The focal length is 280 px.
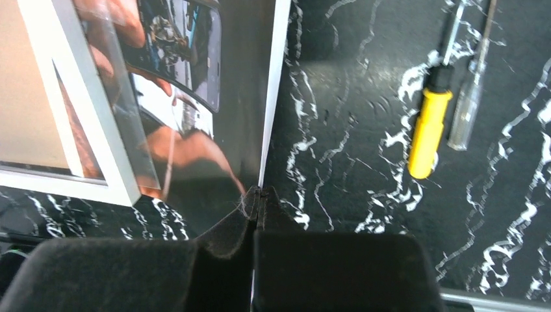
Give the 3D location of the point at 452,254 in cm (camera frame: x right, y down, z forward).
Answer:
(20.1, 10.8, 31.7)

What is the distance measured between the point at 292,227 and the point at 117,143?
0.889 feet

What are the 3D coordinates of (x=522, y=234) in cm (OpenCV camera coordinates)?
(25.1, 7.7, 28.4)

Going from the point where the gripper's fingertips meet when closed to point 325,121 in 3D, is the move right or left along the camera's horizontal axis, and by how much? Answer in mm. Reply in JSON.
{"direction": "right", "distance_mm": 52}

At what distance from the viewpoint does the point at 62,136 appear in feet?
1.030

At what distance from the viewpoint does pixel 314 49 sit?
220mm

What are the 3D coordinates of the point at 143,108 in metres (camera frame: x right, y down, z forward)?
(-0.128, -0.049, 0.271)

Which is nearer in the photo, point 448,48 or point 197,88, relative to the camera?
point 448,48

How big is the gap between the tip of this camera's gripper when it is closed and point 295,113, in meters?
0.122

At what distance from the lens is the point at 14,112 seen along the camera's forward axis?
12.08 inches

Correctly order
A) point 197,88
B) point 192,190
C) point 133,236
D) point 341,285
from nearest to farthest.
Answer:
point 341,285 < point 197,88 < point 192,190 < point 133,236

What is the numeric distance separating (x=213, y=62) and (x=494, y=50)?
0.210 metres

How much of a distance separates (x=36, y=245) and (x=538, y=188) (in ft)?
2.257

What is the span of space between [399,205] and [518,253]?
0.142m

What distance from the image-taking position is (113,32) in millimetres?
235

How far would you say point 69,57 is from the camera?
23.3 centimetres

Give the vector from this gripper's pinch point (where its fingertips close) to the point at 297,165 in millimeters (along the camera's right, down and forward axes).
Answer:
(29, -11, 136)

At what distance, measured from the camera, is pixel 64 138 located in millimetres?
314

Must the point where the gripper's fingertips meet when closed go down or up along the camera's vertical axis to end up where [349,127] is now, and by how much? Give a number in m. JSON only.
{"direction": "up", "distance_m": 0.045}

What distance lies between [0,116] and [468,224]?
1.717 feet

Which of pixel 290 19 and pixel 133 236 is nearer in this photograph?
pixel 290 19

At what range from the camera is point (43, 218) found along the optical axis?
0.427m

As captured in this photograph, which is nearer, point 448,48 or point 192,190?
point 448,48

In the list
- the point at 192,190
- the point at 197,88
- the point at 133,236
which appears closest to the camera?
the point at 197,88

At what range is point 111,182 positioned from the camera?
31.1 cm

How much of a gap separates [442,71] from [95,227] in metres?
0.471

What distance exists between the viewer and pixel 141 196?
1.168ft
